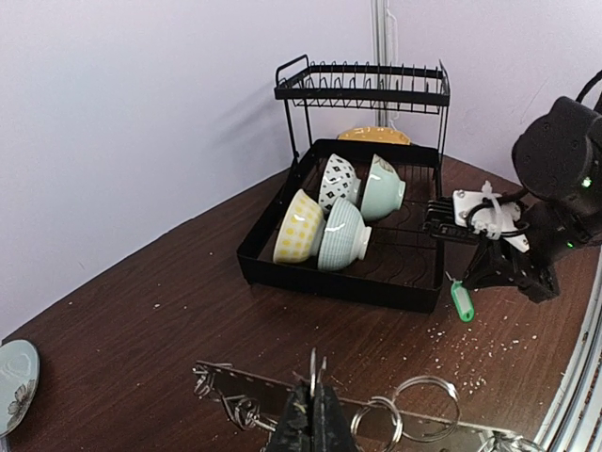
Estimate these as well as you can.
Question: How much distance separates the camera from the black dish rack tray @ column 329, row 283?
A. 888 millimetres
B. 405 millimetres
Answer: B

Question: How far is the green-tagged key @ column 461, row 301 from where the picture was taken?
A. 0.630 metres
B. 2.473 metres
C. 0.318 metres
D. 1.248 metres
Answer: C

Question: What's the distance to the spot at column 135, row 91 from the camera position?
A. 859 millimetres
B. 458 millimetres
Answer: B

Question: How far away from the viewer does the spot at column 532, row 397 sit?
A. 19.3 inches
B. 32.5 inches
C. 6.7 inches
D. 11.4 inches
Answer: D

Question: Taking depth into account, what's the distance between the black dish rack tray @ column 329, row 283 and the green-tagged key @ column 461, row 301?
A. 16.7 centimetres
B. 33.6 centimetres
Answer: A

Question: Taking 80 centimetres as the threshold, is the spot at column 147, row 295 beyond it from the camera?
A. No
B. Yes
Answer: A

